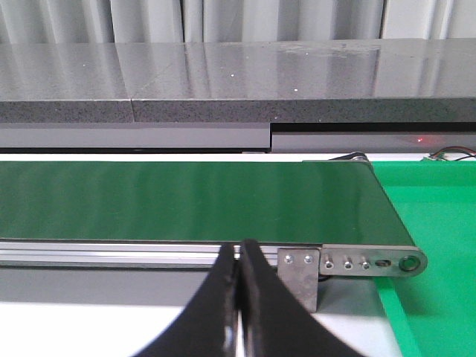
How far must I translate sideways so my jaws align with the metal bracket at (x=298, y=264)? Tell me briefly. Looks like 1.8 inches to the right.
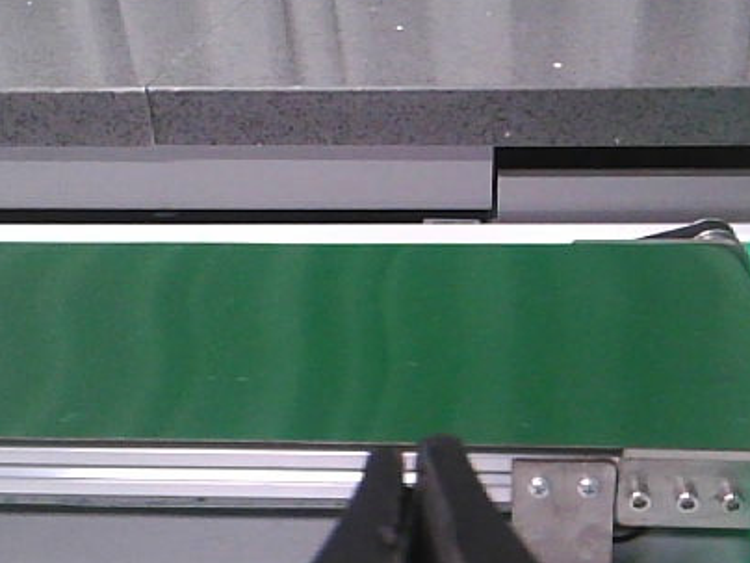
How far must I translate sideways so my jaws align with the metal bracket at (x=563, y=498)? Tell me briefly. Looks like 1.9 inches to the right.
